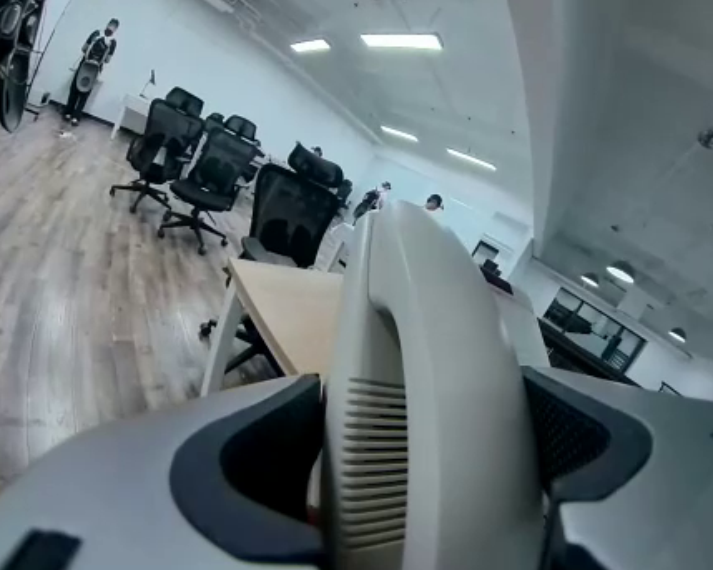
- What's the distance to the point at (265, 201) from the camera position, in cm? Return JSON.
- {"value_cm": 121.7}
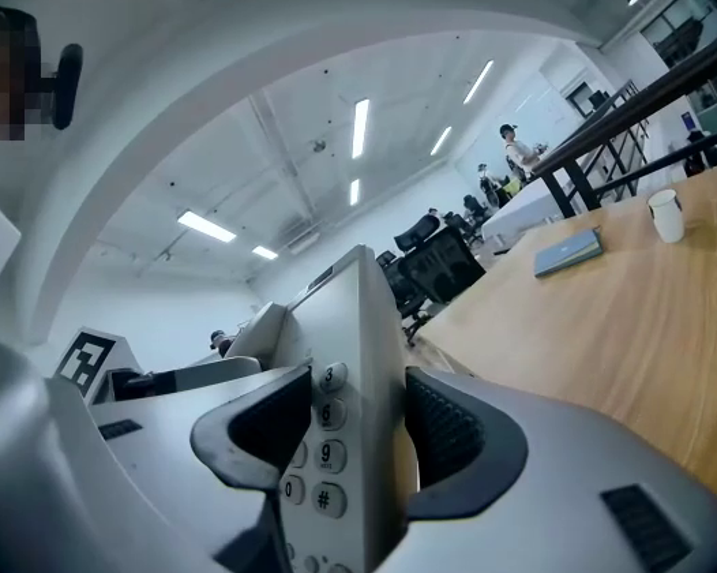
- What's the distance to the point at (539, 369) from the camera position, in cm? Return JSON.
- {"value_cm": 31.2}
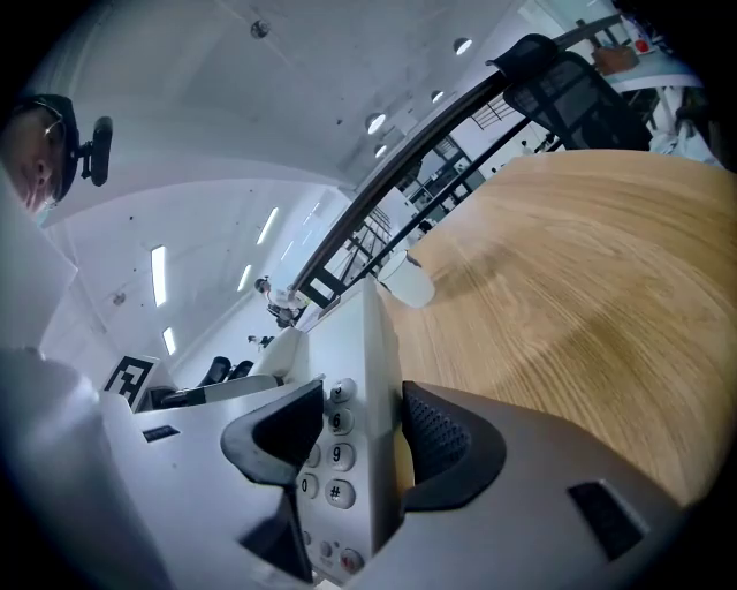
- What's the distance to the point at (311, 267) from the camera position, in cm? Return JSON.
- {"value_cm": 84.3}
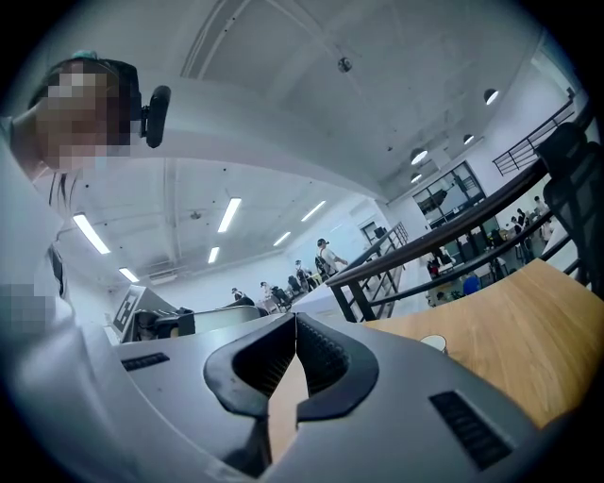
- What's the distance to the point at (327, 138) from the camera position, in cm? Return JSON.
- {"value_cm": 271.9}
